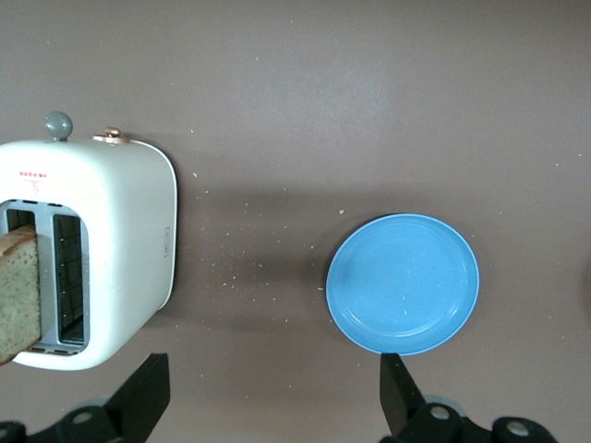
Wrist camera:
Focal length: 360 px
Prompt: What is the fingertip distance to the blue plate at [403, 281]? Answer in a sentence.
Response: The gap from the gripper tips to the blue plate is around 35.2 cm.

Prompt: To aim straight at the toaster, how far up or down in the tool frame should the gripper travel? Answer in a sentence.
Response: On the wrist cam picture, the toaster is away from where the fingers aim, vertically, by 7.3 cm up.

Prompt: Exercise: find the lateral displacement from the fingertips to the toaster. Answer in a sentence.
Response: In the left-right direction, the toaster is displaced from the claw by 16.5 cm to the left.

Prompt: Range to the toaster? Answer in a sentence.
Response: The camera is separated from the toaster by 30.9 cm.

Prompt: What's the distance between the gripper's fingertips and the slice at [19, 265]? Answer in a sentence.
Response: The separation between the fingertips and the slice measures 27.2 cm.

